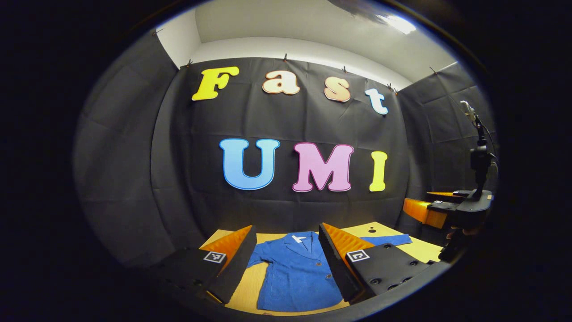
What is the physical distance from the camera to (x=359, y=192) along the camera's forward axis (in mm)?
847

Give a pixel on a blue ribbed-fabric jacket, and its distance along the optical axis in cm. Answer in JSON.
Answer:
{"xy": [292, 272], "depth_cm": 40.0}

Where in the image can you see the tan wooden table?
(420, 248)

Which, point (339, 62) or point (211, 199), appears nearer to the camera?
point (211, 199)

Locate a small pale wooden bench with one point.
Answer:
[398,234]

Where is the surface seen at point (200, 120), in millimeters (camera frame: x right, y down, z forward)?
(-527, -316, 721)

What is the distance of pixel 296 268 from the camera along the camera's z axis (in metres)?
0.429

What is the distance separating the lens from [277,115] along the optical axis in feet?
2.590

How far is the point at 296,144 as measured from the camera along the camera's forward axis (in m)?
0.802

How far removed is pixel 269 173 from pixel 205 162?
0.388m

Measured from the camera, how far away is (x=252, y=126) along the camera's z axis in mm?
768

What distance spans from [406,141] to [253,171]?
47.35 inches

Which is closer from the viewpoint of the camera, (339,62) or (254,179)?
(254,179)

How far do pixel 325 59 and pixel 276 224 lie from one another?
1548 millimetres

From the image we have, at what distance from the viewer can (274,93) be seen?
2.578 ft

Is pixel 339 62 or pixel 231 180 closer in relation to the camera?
pixel 231 180

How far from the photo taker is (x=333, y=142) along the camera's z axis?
2.700 feet

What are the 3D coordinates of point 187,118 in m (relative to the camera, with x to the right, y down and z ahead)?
(-0.628, -0.337, 0.703)

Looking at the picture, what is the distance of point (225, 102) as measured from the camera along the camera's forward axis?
73.5 cm

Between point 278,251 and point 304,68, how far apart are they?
129.6 centimetres
